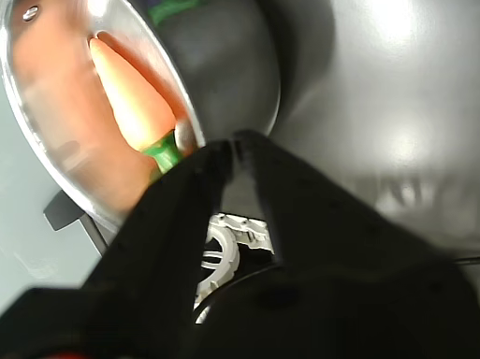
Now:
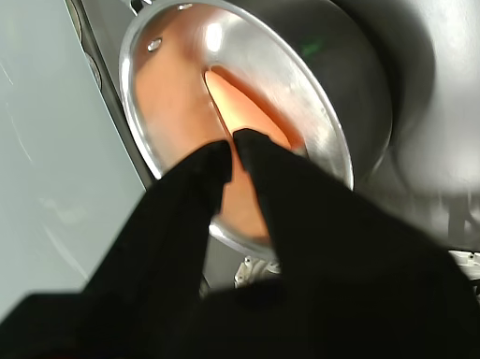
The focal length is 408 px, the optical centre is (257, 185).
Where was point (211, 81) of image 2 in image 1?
[96, 49]
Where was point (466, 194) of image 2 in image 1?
[374, 177]
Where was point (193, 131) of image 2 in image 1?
[76, 100]
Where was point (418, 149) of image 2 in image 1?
[316, 122]
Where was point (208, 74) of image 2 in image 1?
[93, 41]
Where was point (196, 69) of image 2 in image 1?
[81, 36]
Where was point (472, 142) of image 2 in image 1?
[381, 117]
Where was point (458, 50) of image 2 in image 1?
[365, 7]
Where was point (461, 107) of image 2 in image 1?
[368, 76]
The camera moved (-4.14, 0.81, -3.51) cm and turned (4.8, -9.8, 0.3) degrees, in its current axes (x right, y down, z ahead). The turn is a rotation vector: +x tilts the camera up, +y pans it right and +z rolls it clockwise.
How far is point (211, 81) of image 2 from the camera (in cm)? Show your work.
In image 1: (96, 49)
Lens distortion: too large to triangulate
Depth by eye ≈ 37.0 cm
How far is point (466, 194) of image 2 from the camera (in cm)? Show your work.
In image 1: (374, 177)
Lens distortion: too large to triangulate
Depth by eye ≈ 28.8 cm
